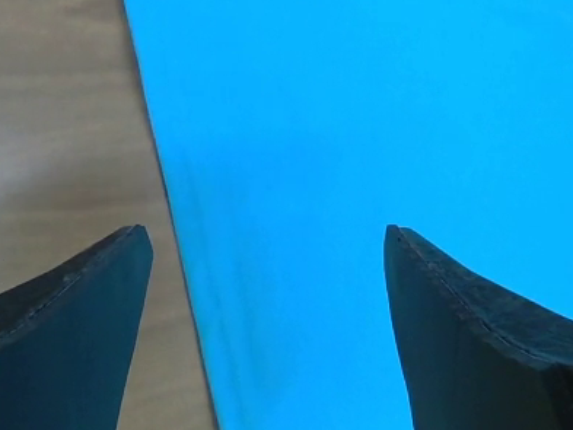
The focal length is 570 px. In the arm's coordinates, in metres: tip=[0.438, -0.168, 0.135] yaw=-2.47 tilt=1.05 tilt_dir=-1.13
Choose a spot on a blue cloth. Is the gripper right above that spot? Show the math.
Blue cloth: at (509, 76)
Spot straight below the gripper: (177, 240)
Offset right in the image ≈ 0.193 m
Offset up in the image ≈ 0.095 m
Image right, in the arm's axes = (cos(yaw), sin(yaw)) = (cos(-2.47), sin(-2.47)) = (-0.783, -0.622)
Image up, in the arm's axes = (-sin(yaw), cos(yaw)) = (0.622, -0.783)
Move = offset right × image right + offset up × image up = 0.193 × (-0.783, -0.622) + 0.095 × (0.622, -0.783) = (-0.092, -0.194) m
New position = tip + move = (0.438, -0.168) + (-0.092, -0.194) = (0.346, -0.362) m
Length of the move = √((-0.092)² + (-0.194)²) = 0.215 m
Lined up (within 0.02 m)? 0.215 ≥ 0.02, so no
